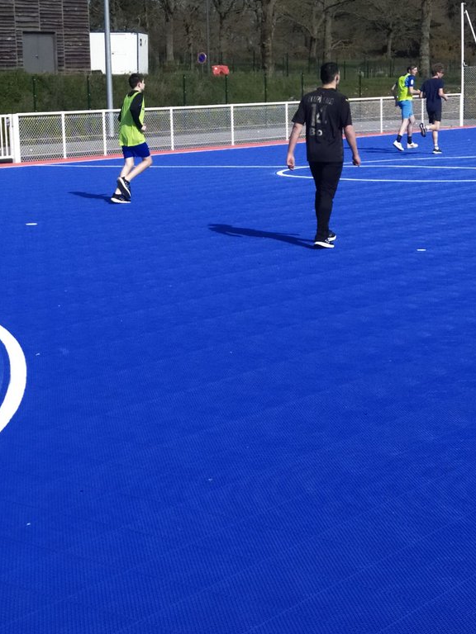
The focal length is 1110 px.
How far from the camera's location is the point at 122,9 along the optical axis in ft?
256

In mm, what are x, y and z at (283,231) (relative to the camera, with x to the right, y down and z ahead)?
(582, -1084, 14025)

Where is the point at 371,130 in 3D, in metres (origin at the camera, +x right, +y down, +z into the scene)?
(4.45, -6.24, 36.89)

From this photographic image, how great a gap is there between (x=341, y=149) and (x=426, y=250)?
4.91 ft

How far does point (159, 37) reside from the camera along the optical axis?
78.0 metres

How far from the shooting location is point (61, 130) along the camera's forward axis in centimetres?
2817

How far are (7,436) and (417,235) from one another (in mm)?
8256

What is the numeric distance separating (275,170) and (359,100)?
44.3 feet

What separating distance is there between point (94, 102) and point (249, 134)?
11408mm

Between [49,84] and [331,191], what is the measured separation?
107 feet

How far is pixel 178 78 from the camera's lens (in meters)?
46.9

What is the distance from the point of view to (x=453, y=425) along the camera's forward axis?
623 centimetres

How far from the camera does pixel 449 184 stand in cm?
1944

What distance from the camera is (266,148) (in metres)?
31.6

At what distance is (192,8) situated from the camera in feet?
248

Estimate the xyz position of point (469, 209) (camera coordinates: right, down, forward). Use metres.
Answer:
(3.35, -1.56, 15.99)

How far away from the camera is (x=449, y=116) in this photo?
41679mm
